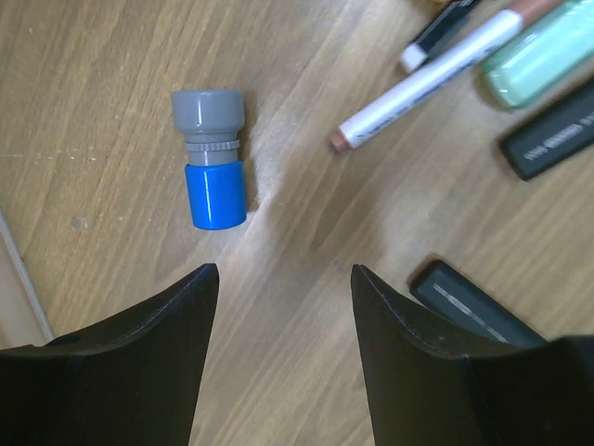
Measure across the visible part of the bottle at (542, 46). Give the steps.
Actual size ≈ 2.5 cm
Opposite edges: (528, 27), (564, 75)
Size in the image = √((564 − 528)² + (75 − 27)²) = 60 px
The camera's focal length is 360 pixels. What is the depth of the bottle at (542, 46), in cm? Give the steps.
Distance from the camera = focal length × actual size / size in the image = 360 × 2.5 / 60 = 15.0 cm
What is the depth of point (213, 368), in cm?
22.7
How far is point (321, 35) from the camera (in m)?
0.171
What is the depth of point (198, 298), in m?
0.123
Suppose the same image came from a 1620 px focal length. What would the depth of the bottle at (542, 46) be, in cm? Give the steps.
Distance from the camera = focal length × actual size / size in the image = 1620 × 2.5 / 60 = 67.5 cm
